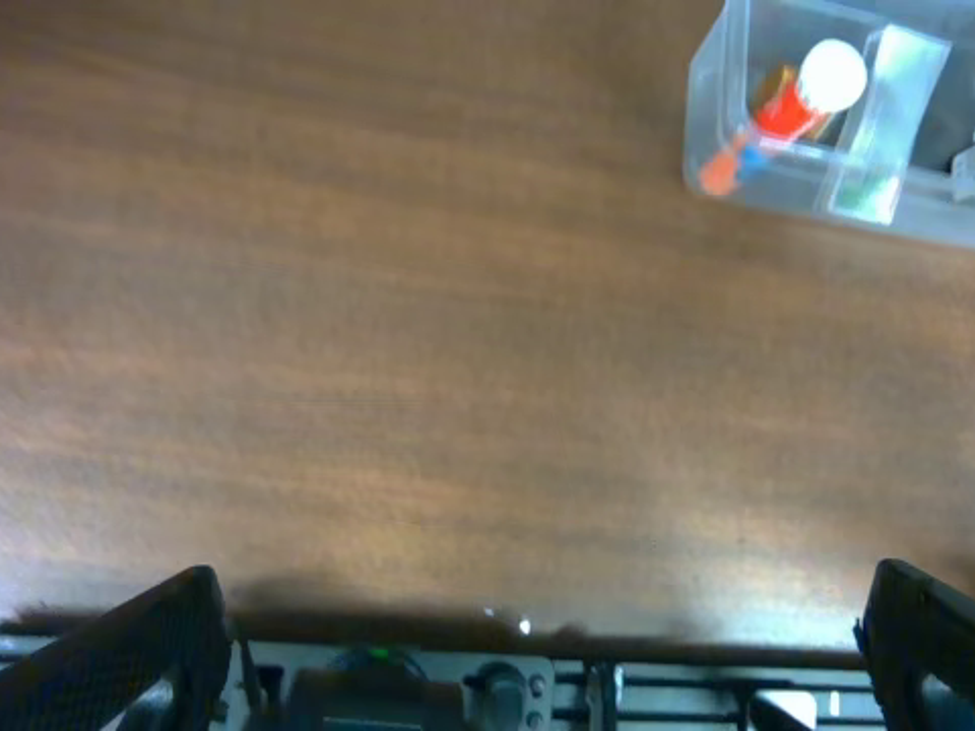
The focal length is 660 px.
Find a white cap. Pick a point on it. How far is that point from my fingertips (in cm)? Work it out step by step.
Where the fingertips would meet: pixel (545, 600), depth ≈ 9.5 cm
White cap: pixel (831, 72), depth ≈ 33.6 cm
Ahead = object depth − fingertip depth = 33.6 − 9.5 = 24.1 cm
Right of the fingertips ≈ 14.5 cm
Down from the fingertips ≈ -18.5 cm
Total distance = √(ahead² + right² + down²) = √(24.1² + 14.5² + (-18.5)²) = 33.7 cm
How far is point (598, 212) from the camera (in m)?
0.451
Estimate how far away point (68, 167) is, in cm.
38.3
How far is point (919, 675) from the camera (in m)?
0.083
